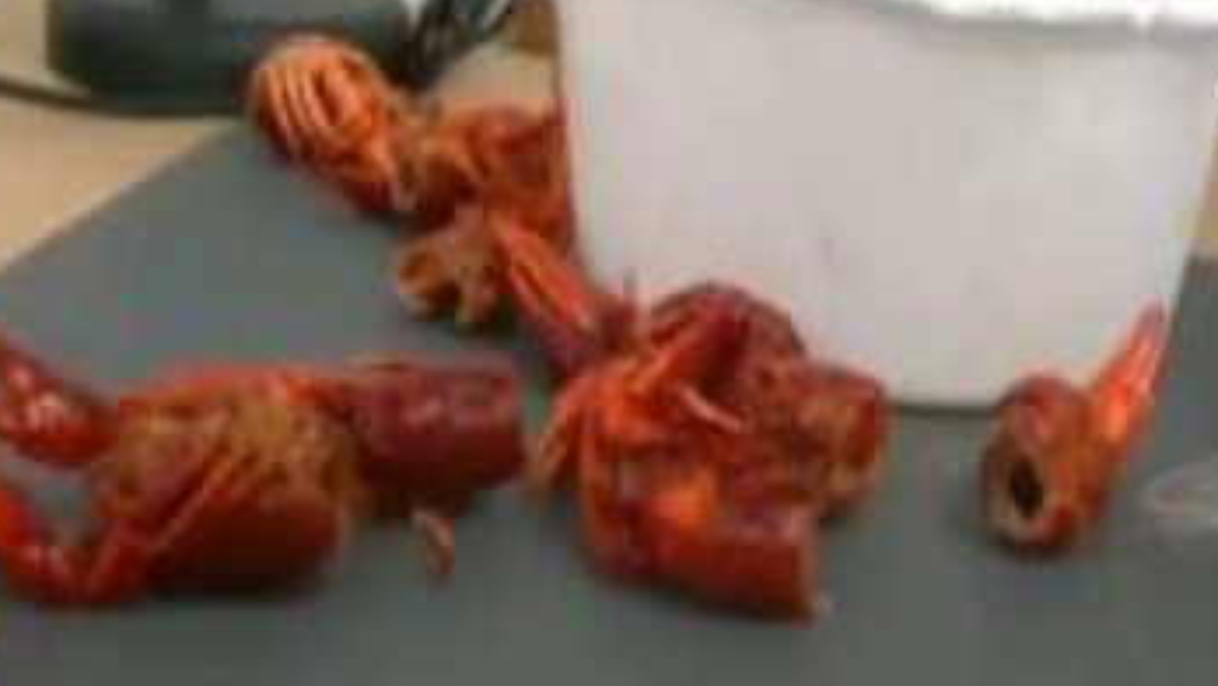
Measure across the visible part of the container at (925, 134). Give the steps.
Actual size ≈ 18.4 cm
Endpoints: (560, 64), (1206, 188)
Size in the image = √((1206 - 560)² + (188 - 64)²) = 658 px
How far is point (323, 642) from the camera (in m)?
0.341
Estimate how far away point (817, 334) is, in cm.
46.0
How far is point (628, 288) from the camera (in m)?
0.487
